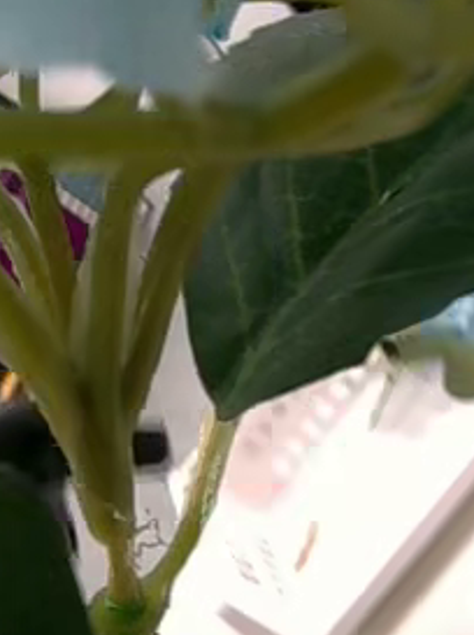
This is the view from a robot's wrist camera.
Which object, the spot at column 326, row 459 or the spot at column 289, row 603, has more distance to the camera?
A) the spot at column 289, row 603 B) the spot at column 326, row 459
-> B)
How far into the scene is the spot at column 407, row 347, counting from the camera?
A) 197.1 centimetres B) 428.5 centimetres C) 931.6 centimetres D) 90.7 centimetres
-> D)
Under 50 centimetres from the camera, the spot at column 245, row 589?
A) No B) Yes
-> A)
Give me the direct distance from the spot at column 252, row 524 to the spot at column 245, row 589.
A) 11.4 centimetres B) 8.0 centimetres C) 23.3 centimetres D) 16.3 centimetres
-> D)
Report the depth value at the spot at column 279, row 512.
A) 95.9 centimetres B) 51.1 centimetres C) 27.3 centimetres D) 179.7 centimetres
-> A)
How far do you reckon the spot at column 326, row 459 is from the spot at column 289, row 603?
A) 17.9 centimetres B) 10.4 centimetres
-> A)
